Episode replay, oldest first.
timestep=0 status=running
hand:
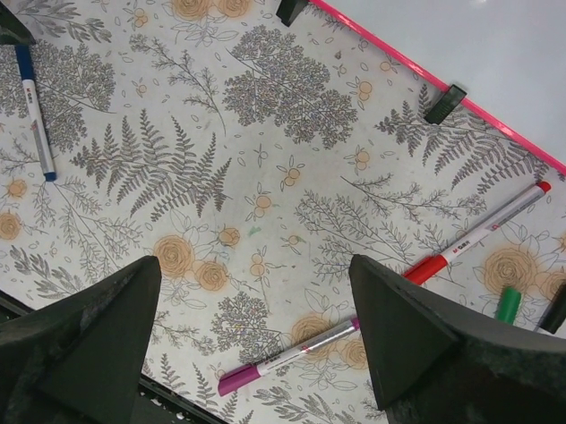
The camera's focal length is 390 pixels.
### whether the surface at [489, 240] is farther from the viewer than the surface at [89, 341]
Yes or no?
Yes

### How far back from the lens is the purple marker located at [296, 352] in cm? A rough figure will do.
About 33 cm

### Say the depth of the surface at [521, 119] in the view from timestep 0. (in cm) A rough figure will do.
About 30 cm

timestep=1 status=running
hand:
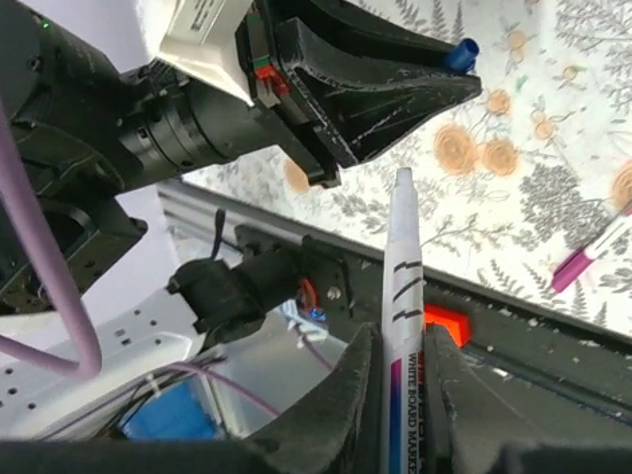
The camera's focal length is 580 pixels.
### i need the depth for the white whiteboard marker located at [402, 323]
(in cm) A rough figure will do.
About 14 cm

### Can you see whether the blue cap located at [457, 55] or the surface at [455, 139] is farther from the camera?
The surface at [455, 139]

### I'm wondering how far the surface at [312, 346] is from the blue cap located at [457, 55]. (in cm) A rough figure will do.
About 49 cm

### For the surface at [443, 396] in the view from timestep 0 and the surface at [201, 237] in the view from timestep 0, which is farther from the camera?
The surface at [201, 237] in the view from timestep 0

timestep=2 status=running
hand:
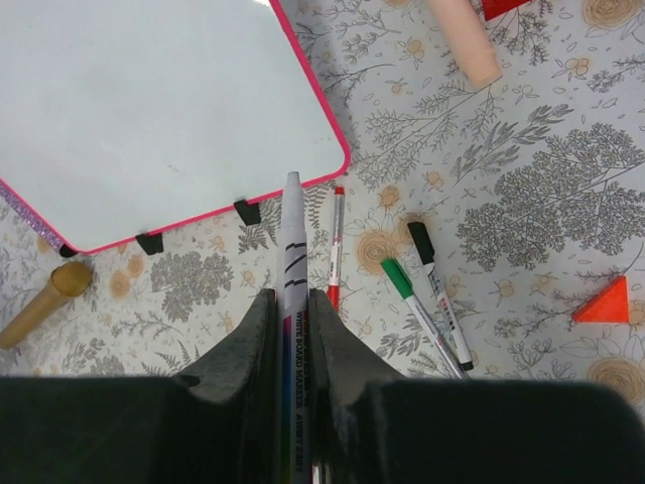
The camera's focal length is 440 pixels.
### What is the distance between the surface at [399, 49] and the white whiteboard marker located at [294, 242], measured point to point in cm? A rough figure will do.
About 35 cm

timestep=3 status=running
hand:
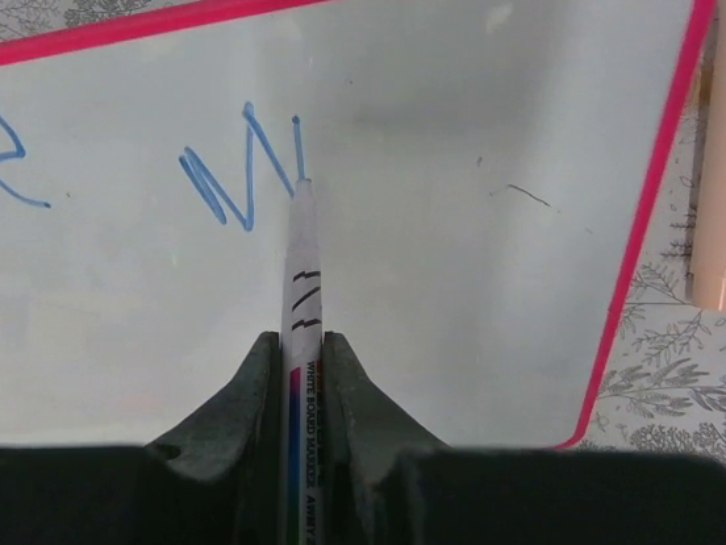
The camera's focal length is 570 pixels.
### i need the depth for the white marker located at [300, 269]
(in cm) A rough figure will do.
About 15 cm

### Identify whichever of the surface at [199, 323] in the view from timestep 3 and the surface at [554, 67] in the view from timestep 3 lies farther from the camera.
The surface at [199, 323] in the view from timestep 3

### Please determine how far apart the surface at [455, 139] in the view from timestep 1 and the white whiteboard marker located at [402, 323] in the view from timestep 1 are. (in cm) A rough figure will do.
About 32 cm

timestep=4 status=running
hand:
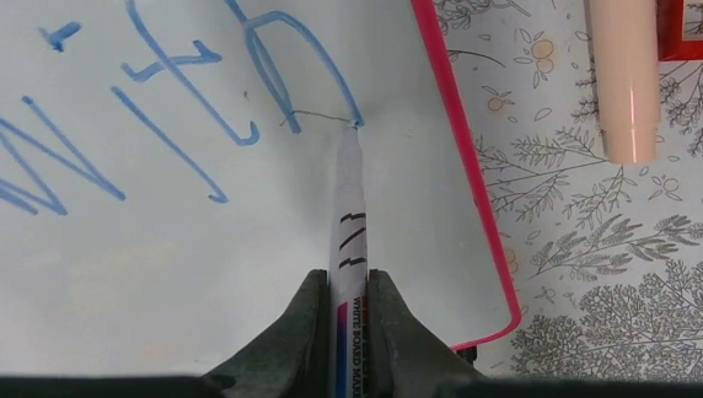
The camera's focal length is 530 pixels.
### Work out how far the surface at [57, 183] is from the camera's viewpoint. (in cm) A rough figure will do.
About 19 cm

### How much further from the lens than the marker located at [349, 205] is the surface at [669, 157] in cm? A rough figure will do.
About 17 cm

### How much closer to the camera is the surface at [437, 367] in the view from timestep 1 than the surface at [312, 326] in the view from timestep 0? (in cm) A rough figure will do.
24 cm

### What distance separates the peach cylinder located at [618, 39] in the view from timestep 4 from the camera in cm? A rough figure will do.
About 29 cm

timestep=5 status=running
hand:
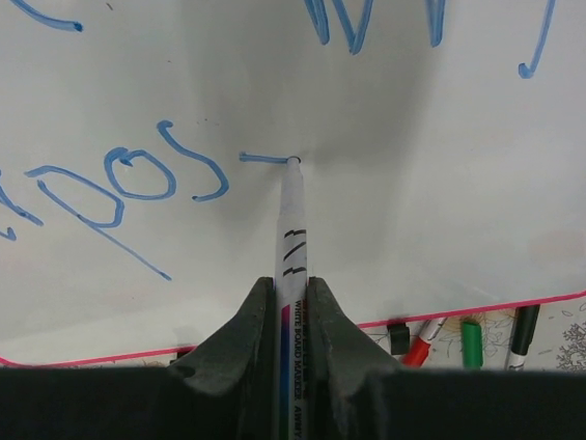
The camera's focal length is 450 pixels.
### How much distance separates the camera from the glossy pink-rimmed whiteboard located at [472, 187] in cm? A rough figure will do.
About 19 cm

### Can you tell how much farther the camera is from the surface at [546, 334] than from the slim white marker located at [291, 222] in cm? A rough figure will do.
About 17 cm

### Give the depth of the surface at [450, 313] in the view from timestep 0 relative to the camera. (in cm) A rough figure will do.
About 9 cm

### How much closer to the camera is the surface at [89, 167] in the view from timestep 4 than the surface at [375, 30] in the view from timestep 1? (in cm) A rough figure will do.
10 cm

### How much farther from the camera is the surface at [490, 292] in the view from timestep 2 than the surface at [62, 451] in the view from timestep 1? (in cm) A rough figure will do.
36 cm

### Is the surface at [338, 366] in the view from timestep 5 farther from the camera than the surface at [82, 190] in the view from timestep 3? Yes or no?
No

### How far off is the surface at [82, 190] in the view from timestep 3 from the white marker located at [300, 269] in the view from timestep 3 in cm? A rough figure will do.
About 11 cm

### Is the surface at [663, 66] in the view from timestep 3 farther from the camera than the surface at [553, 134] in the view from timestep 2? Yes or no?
No

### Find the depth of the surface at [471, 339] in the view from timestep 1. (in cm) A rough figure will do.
About 50 cm

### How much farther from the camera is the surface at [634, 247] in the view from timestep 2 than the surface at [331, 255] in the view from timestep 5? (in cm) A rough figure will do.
13 cm

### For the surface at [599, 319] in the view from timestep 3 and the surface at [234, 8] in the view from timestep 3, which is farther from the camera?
The surface at [599, 319] in the view from timestep 3

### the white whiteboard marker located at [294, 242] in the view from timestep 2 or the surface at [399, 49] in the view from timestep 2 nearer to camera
The white whiteboard marker located at [294, 242] in the view from timestep 2

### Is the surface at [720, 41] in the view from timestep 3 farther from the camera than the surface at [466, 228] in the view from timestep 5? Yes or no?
Yes

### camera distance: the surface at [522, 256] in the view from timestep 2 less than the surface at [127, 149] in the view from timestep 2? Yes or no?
Yes

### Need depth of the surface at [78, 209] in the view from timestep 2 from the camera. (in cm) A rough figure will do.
About 52 cm

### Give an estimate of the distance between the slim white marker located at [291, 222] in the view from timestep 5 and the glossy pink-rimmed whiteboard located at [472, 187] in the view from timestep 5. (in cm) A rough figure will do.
About 9 cm

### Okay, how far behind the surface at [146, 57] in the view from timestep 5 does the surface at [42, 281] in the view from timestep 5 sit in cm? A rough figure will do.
About 10 cm

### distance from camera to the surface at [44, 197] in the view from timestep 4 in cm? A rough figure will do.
About 19 cm

